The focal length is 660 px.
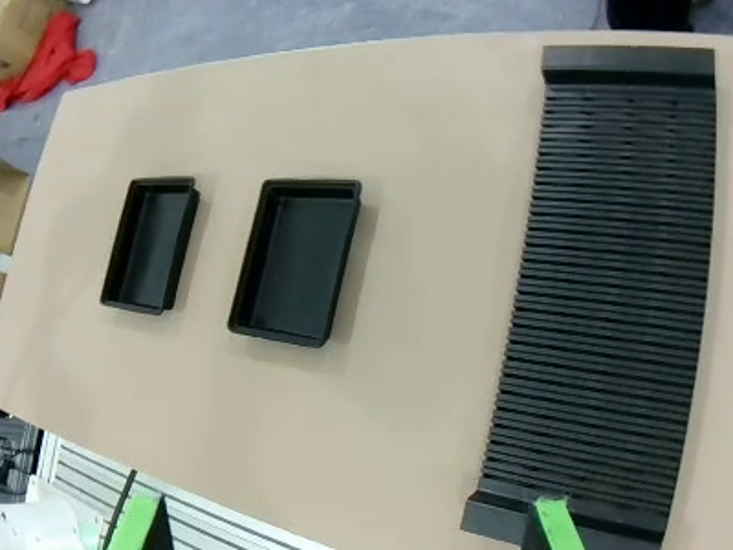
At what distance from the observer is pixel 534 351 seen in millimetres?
589

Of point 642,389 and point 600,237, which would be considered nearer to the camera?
point 642,389

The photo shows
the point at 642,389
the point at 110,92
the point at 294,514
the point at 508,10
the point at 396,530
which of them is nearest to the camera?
the point at 642,389

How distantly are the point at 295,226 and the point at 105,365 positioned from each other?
362 mm

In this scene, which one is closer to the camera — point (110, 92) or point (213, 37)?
point (110, 92)

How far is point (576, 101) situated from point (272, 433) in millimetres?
490

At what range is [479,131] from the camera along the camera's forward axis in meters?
0.70

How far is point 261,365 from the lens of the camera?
0.76m

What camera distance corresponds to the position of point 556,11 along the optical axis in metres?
1.70

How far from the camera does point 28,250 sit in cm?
106.5

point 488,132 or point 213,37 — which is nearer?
point 488,132

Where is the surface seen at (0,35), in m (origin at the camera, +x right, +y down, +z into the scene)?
(-1.691, -1.165, 2.610)

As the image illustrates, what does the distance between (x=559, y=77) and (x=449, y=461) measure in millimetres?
402

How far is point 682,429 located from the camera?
50.5 cm

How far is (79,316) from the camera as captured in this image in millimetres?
945

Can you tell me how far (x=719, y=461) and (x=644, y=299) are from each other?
159mm

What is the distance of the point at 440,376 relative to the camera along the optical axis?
25.55 inches

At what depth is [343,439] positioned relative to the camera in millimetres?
681

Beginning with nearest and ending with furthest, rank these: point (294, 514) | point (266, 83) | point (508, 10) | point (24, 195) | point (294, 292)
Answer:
1. point (294, 514)
2. point (294, 292)
3. point (266, 83)
4. point (508, 10)
5. point (24, 195)

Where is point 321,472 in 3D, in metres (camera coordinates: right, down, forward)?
(-0.048, 0.212, 0.683)

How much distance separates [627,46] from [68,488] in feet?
3.66

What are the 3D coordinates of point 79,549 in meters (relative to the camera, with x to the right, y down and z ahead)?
(-0.501, 0.473, 0.997)

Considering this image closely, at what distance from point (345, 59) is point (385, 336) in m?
0.37
